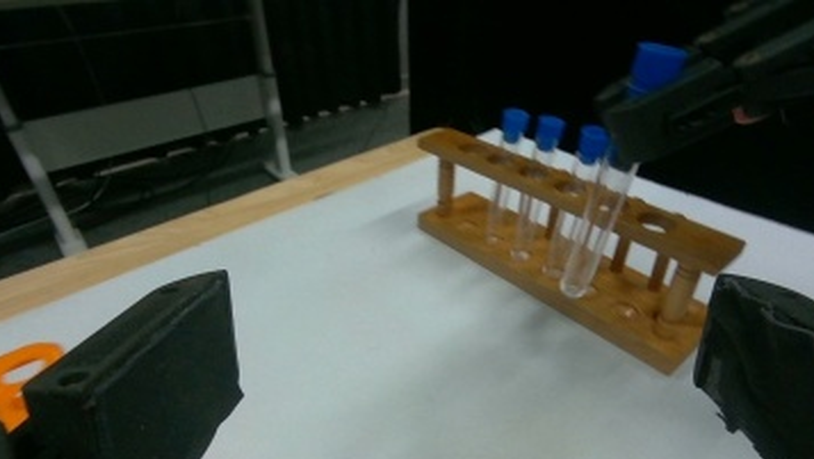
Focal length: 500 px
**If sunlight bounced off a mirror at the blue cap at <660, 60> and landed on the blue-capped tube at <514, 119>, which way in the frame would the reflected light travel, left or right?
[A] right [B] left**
B

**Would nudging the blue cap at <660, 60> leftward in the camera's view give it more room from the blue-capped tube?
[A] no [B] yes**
A

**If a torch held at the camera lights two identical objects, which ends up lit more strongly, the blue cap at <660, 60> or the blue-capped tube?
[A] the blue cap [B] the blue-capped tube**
A

